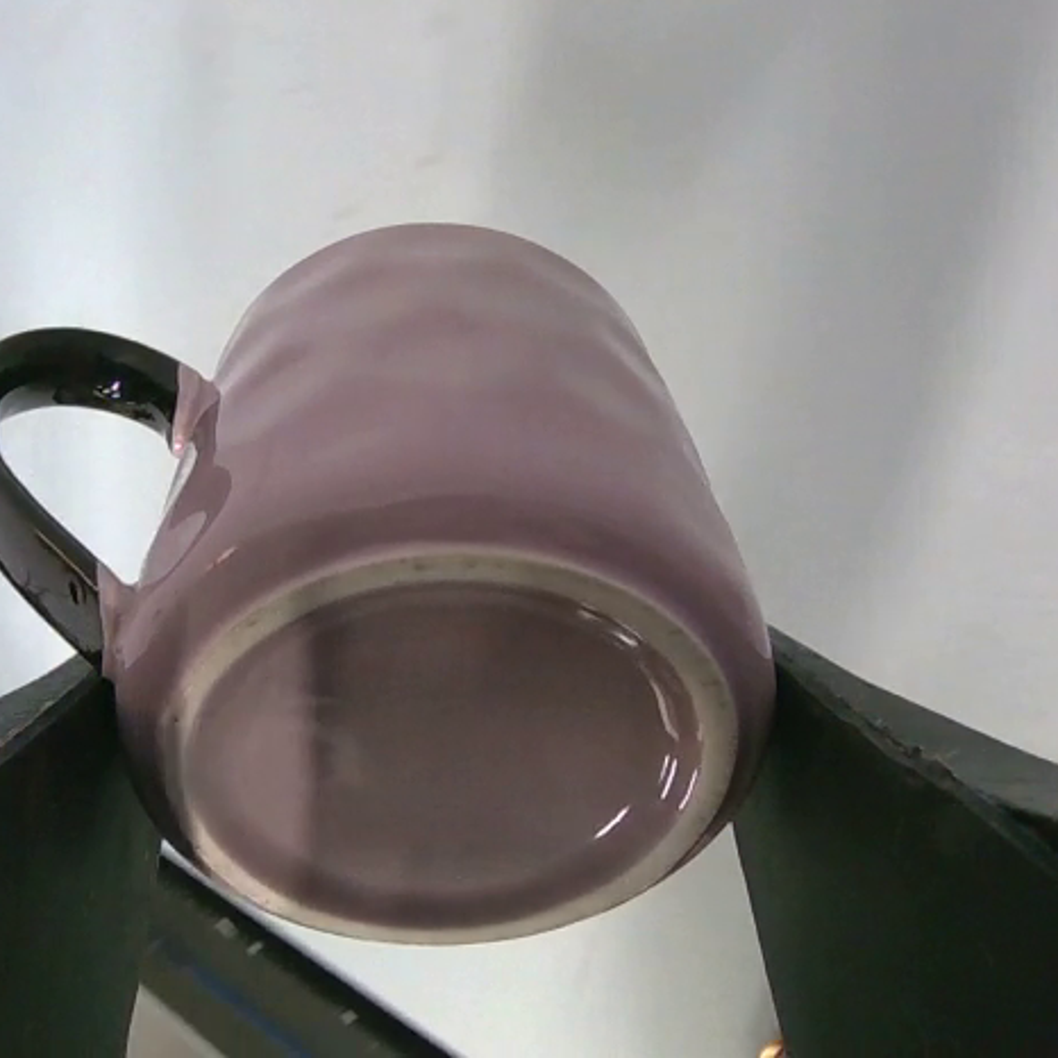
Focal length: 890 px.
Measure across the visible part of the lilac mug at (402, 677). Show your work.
True span: about 10.0 cm
Edge pixels: (264, 293), (496, 938)
Span in the image = sqrt((496 - 264)^2 + (938 - 293)^2) = 685 px
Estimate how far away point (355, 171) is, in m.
0.369
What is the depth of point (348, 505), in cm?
8.9
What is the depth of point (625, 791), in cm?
10.8
